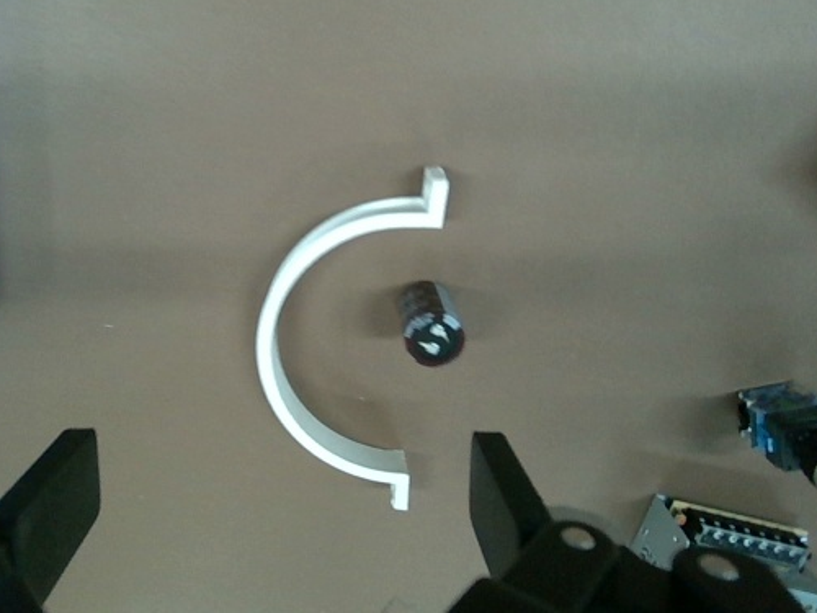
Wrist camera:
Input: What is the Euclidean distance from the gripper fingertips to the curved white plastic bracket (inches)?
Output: 6.9 inches
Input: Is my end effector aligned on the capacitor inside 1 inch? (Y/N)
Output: N
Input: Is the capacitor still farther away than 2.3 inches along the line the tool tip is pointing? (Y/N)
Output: Y
